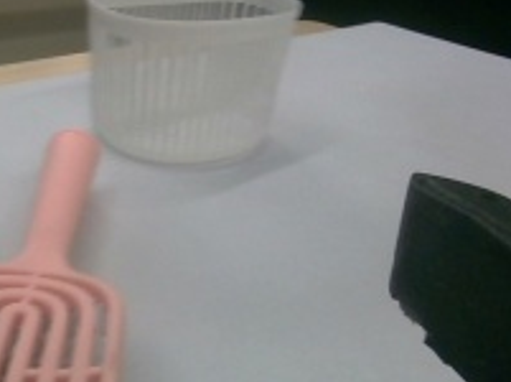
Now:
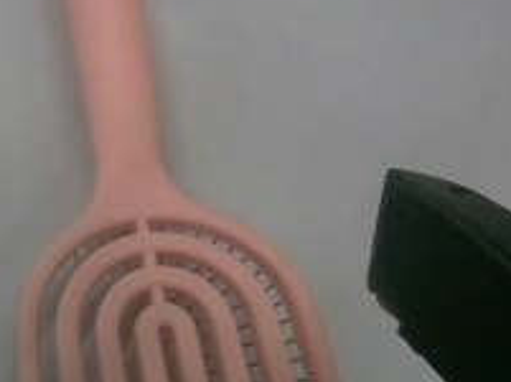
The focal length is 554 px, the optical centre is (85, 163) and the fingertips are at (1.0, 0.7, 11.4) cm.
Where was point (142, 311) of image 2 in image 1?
[10, 304]
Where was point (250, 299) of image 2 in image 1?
[84, 313]
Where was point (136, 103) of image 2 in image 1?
[62, 222]
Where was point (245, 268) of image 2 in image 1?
[90, 300]
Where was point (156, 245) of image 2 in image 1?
[39, 282]
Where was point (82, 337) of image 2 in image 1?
out of view
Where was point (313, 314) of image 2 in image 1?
[121, 320]
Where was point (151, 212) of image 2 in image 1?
[46, 271]
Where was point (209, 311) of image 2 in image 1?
[54, 313]
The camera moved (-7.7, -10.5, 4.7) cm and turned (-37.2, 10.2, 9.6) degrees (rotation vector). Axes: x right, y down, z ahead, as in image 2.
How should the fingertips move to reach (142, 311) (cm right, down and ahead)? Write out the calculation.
Match in image 1: (10, 304)
Lens distortion: small
With the camera's turn undone = (10, 304) rotated by (37.2, -10.2, -9.6) degrees = (-109, -51)
Disparity in y = -51 - 311 = -362 px
Pixels from centre = -51 - 163 = -214 px
Depth = (focal length * move down - pixels from centre * move ahead) / disparity = (554 * (-10.5) - (-214) * 4.7) / (-362) = (-5817 - (-1005.8)) / (-362) = -4811.2 / (-362) = 13.3 cm
Right of the camera = (x - centre x) * depth / focal length = (142 - 85) * 13.3 / 554 = 1.4 cm
Down from the camera = (y - centre y) * depth / focal length = (311 - 163) * 13.3 / 554 = 3.6 cm
From the fingertips = (right, down, depth) - fingertips = (1.4, 3.6, 13.3) - (1.0, 0.7, 11.4) = (0.4, 2.9, 1.9) cm
Between the fingers? no
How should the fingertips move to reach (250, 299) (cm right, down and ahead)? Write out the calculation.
Match in image 1: (84, 313)
Lens distortion: small
With the camera's turn undone = (84, 313) rotated by (37.2, -10.2, -9.6) degrees = (-27, -54)
Disparity in y = -54 - 299 = -353 px
Pixels from centre = -54 - 163 = -217 px
Depth = (focal length * move down - pixels from centre * move ahead) / disparity = (554 * (-10.5) - (-217) * 4.7) / (-353) = (-5817 - (-1019.9)) / (-353) = -4797.1 / (-353) = 13.6 cm
Right of the camera = (x - centre x) * depth / focal length = (250 - 85) * 13.6 / 554 = 4.1 cm
Down from the camera = (y - centre y) * depth / focal length = (299 - 163) * 13.6 / 554 = 3.3 cm
From the fingertips = (right, down, depth) - fingertips = (4.1, 3.3, 13.6) - (1.0, 0.7, 11.4) = (3.1, 2.6, 2.2) cm
Between the fingers? no
